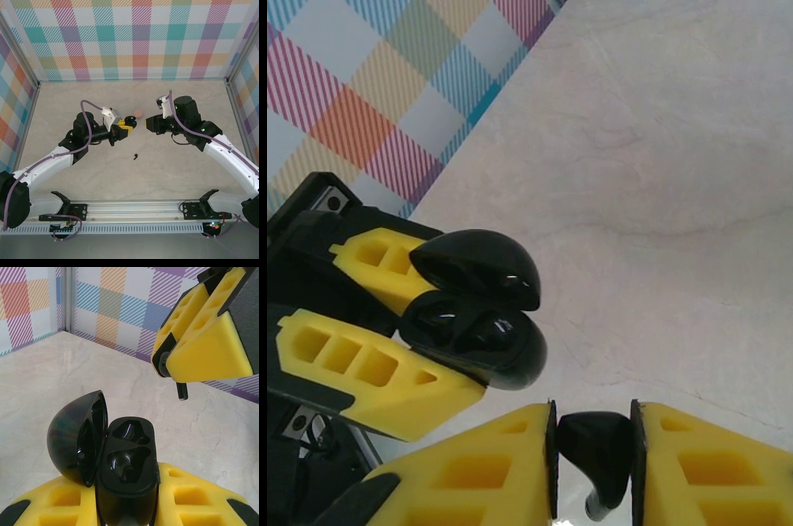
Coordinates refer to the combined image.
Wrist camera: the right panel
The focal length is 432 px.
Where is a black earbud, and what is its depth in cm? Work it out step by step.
Location: (598, 455)
Edge pixels: (583, 412), (622, 496)
Span in the image = sqrt((622 - 583)**2 + (496 - 412)**2) = 93 px
Real span ~ 1.9 cm
Distance from the camera = focal length * real span / span in the image = 432 * 1.9 / 93 = 8.8 cm
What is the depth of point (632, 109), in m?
0.52
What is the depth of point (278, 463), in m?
0.40
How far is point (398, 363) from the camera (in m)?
0.14
